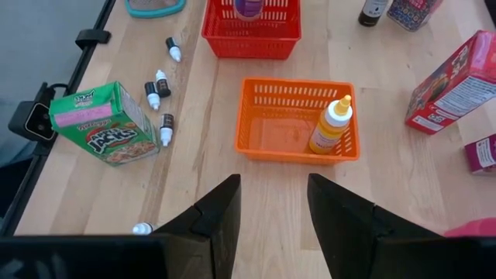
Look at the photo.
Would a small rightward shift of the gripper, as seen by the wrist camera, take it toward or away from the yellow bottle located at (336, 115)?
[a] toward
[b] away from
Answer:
a
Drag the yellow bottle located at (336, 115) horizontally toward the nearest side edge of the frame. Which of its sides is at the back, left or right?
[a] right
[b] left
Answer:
b
